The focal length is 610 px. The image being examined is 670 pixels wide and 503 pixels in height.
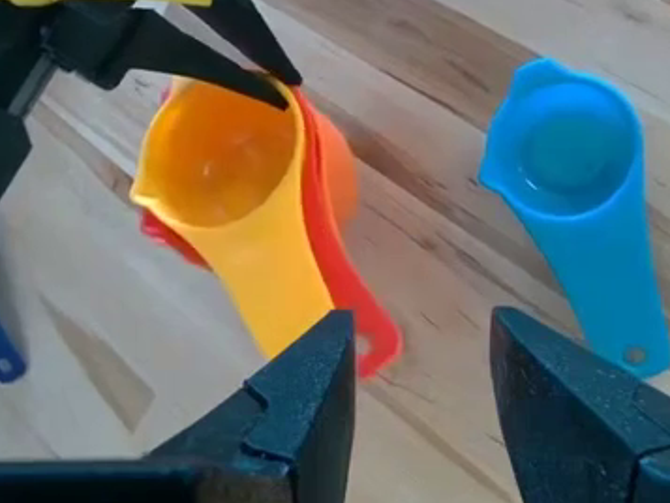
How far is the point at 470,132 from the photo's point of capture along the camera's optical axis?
0.952ft

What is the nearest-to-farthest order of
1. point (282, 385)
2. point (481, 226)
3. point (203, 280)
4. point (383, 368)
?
1. point (282, 385)
2. point (481, 226)
3. point (383, 368)
4. point (203, 280)

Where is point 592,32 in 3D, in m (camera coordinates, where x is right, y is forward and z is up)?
(0.117, 0.266, 0.100)

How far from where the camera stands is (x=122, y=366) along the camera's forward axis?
0.38 meters

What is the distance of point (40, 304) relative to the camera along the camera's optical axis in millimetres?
417

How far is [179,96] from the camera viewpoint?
258mm

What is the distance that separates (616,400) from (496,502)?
0.781ft

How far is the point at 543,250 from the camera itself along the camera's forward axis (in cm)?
25.1

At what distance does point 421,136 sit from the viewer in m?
0.30

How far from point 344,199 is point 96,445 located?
0.23 metres

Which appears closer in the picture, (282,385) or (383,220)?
(282,385)

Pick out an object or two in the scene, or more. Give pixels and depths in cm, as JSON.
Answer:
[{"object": "teal cup", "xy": [569, 171], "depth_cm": 24.9}]

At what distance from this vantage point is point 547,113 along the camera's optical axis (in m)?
0.25

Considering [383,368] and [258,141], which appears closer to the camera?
[258,141]

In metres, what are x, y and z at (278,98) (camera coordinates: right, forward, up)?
(-0.022, 0.244, 0.062)

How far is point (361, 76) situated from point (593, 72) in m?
0.12

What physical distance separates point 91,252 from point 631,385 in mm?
379

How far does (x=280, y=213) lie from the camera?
0.23 meters
